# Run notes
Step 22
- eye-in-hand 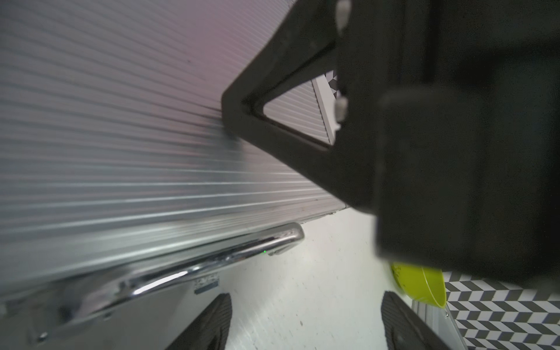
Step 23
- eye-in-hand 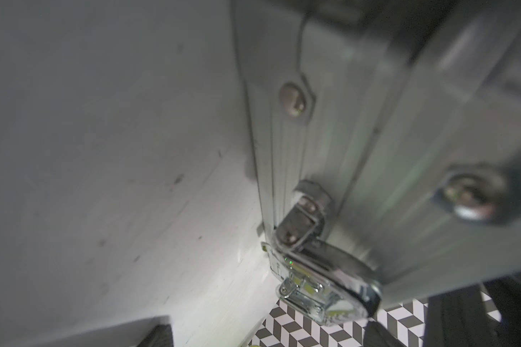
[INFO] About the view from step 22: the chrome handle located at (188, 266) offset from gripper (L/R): Left: 1.4in
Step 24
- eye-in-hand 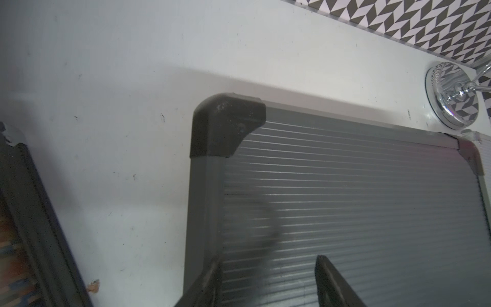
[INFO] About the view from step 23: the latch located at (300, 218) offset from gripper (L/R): Right: 0.6in
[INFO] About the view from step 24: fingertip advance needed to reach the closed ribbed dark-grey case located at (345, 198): 1.8in
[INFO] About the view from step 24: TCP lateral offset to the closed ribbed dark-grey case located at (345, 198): Right: 2.9in
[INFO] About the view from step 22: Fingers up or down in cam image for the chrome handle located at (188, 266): Up
